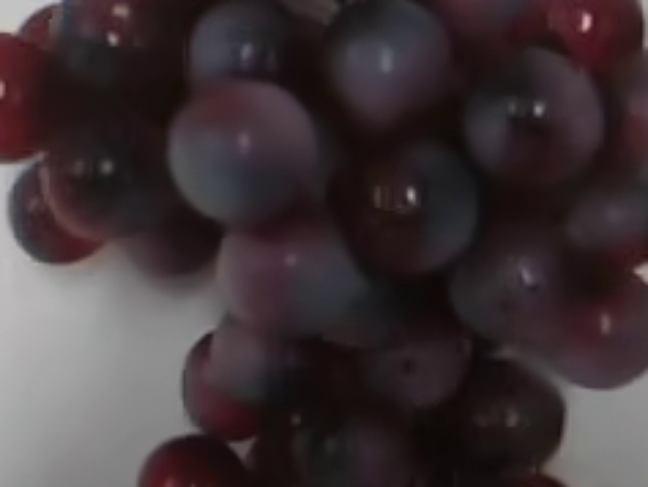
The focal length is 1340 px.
From where this photo was taken, how far away is the grape near <531, 119>?
(A) 3.5 in
(B) 7.5 in
(C) 15.7 in
Answer: B
will need to grip the grape near <531, 119>, how wide is it
Answer: 0.8 in.
